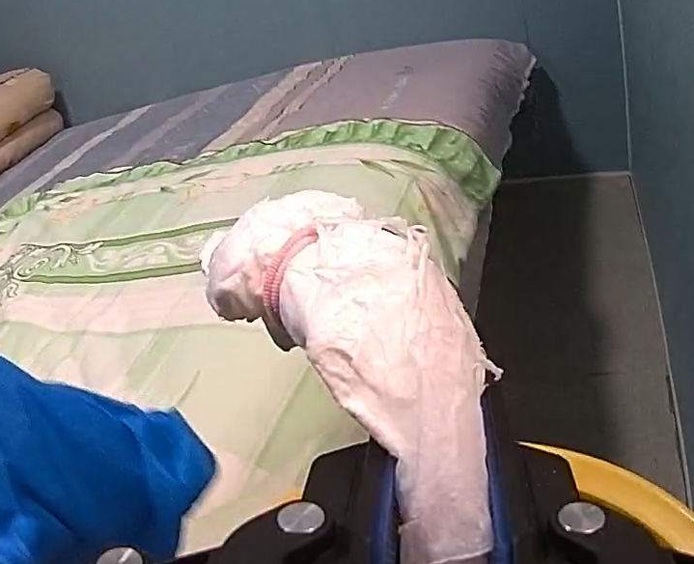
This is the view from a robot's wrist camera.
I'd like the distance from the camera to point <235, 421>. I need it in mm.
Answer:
About 405 mm
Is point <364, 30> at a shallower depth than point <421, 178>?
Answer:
No
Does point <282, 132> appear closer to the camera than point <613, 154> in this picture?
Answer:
Yes
